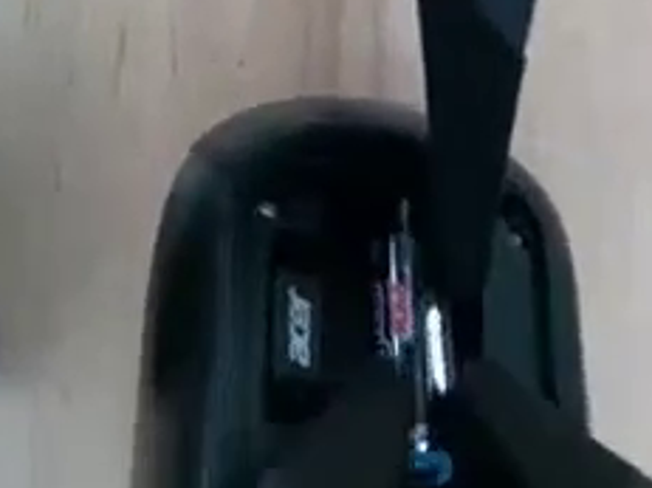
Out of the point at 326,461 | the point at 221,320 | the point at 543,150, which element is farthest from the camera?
the point at 543,150

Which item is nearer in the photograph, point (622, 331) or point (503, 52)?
point (503, 52)

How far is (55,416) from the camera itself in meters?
0.129

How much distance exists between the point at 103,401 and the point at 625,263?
8.1 cm

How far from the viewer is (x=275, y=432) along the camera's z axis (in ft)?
0.336

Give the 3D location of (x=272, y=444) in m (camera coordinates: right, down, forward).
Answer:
(-0.006, 0.022, 0.102)

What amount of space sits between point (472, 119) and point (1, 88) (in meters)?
0.079

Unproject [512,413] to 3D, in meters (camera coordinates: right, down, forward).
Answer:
(0.018, 0.016, 0.086)

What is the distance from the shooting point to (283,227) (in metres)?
0.111

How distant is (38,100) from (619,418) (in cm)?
10.1

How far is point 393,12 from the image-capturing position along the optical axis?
0.152 metres

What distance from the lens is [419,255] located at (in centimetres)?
11.0

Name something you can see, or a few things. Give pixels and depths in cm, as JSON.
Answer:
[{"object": "black computer mouse", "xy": [354, 342], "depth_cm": 10.7}]

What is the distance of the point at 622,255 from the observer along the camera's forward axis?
0.141 metres

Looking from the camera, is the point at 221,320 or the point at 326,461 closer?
the point at 326,461

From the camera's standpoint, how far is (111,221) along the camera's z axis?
0.138 meters

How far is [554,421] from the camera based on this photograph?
0.085 metres
